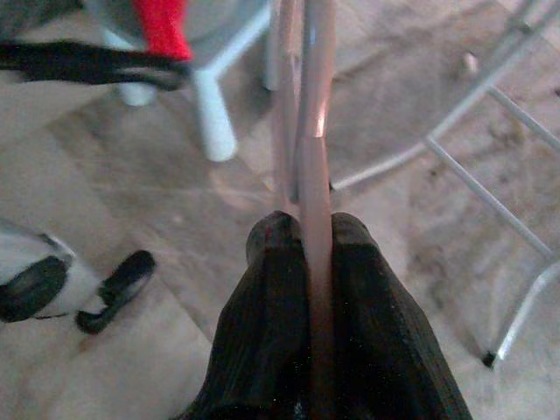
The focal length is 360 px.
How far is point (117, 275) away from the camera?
2.283ft

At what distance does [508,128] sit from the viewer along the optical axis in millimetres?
911

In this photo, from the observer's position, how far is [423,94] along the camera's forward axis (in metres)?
0.934

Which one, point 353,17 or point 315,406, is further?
point 353,17

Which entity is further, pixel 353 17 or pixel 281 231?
pixel 353 17

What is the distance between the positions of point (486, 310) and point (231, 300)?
0.847 m

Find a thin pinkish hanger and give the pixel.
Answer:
[317, 113]

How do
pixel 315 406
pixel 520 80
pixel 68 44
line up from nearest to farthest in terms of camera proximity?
pixel 315 406 < pixel 68 44 < pixel 520 80

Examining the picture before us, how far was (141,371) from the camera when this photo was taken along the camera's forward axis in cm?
68.6

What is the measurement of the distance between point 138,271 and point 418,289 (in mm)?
588

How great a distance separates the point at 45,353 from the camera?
692 millimetres

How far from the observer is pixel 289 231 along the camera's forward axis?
78 millimetres

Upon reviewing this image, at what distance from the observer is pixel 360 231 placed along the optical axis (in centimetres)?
7.7

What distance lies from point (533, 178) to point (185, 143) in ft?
2.825

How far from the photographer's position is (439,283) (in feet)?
2.527

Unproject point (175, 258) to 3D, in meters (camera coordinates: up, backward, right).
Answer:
(-0.112, -0.767, -0.225)

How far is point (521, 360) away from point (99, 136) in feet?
3.520

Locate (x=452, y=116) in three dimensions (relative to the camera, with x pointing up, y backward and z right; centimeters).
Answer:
(17.3, -67.6, 33.2)
